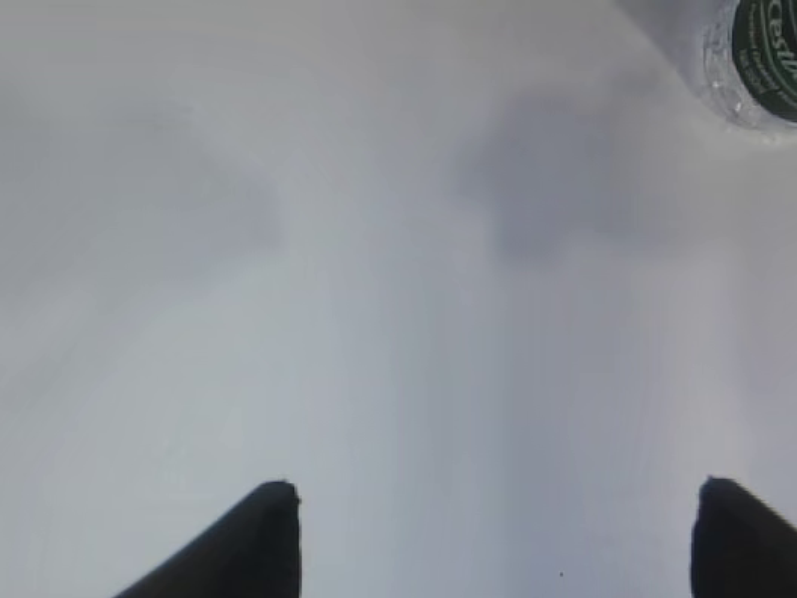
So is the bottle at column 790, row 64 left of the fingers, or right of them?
right
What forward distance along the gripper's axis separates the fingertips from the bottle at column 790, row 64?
146 mm
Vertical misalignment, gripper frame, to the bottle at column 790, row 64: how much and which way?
69 mm up
